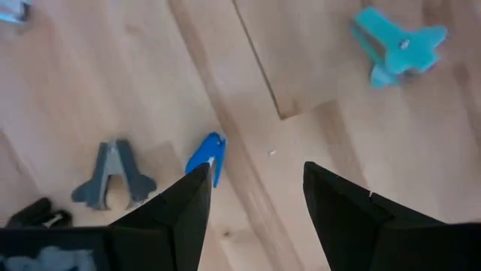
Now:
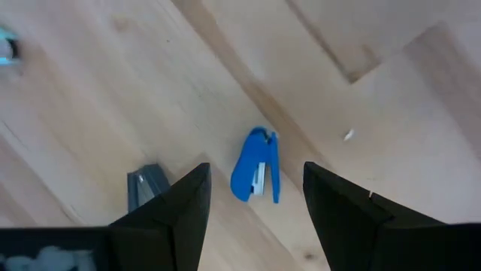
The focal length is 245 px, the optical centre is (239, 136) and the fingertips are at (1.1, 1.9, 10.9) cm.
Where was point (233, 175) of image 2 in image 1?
[188, 163]
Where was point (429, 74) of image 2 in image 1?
[325, 128]
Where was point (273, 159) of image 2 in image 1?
[220, 157]
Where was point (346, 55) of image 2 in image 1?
[282, 101]
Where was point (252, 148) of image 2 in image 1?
[207, 146]
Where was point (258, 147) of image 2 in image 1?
[212, 146]
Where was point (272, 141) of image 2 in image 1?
[222, 145]
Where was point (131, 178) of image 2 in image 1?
[102, 147]
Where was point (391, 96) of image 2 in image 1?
[302, 135]
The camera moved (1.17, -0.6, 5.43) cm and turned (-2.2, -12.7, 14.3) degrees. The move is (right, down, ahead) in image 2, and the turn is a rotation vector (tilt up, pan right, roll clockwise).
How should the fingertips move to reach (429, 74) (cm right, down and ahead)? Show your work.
Same point in image 1: (325, 128)
Lens distortion: small
Corrected for the turn = (325, 128) rotated by (2.2, 12.7, -14.3) degrees = (386, 86)
Parallax in x = 386 - 429 = -43 px
Pixels from centre = 386 - 239 = 147 px
Depth = (focal length * move right - pixels from centre * move ahead) / parallax = (245 * 1.17 - 147 * 5.43) / (-43) = (286.65 - 798.21) / (-43) = -511.56 / (-43) = 11.9 cm
Right of the camera: about 9.4 cm
Down from the camera: about -3.0 cm
Offset = (right, down, depth) - fingertips = (9.4, -3.0, 11.9) - (1.1, 1.9, 10.9) = (8.3, -4.9, 1.0) cm
If I closed now, would that point be between the fingertips? no
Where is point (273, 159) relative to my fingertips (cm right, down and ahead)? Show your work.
Same point in image 1: (220, 157)
Lens distortion: small
Corrected for the turn = (220, 157) rotated by (2.2, 12.7, -14.3) degrees = (279, 145)
Parallax in y = 145 - 159 = -14 px
Pixels from centre = 145 - 136 = 9 px
Depth = (focal length * move down - pixels from centre * move ahead) / parallax = (245 * (-0.6) - 9 * 5.43) / (-14) = (-147 - 48.87) / (-14) = -195.87 / (-14) = 14.0 cm
Right of the camera = (x - centre x) * depth / focal length = (273 - 239) * 14.0 / 245 = 1.9 cm
Down from the camera = (y - centre y) * depth / focal length = (159 - 136) * 14.0 / 245 = 1.3 cm
Offset = (right, down, depth) - fingertips = (1.9, 1.3, 14.0) - (1.1, 1.9, 10.9) = (0.8, -0.6, 3.1) cm
If I closed now, would that point be between the fingertips? no
